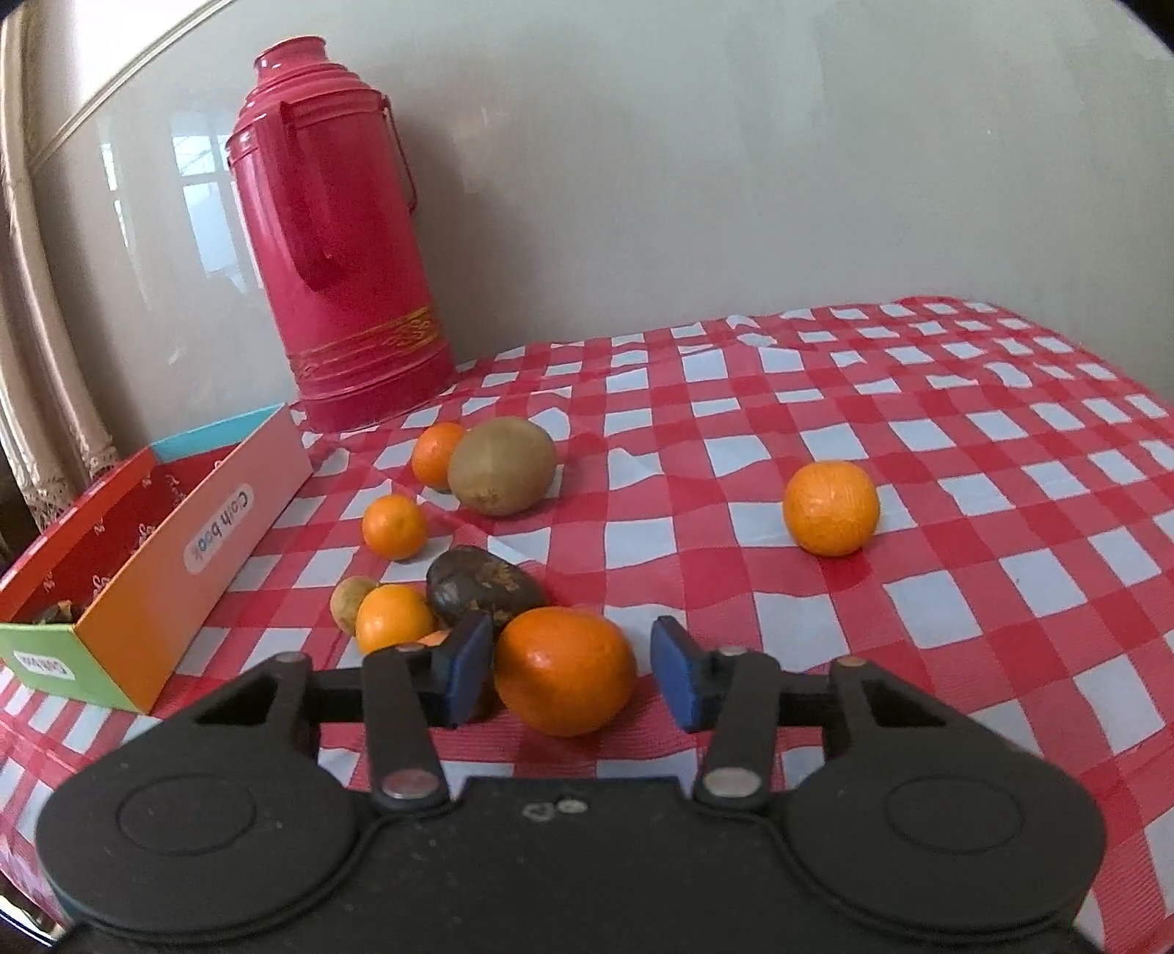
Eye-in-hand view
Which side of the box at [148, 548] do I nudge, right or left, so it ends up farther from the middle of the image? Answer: right
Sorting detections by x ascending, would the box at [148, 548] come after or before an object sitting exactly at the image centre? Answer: before
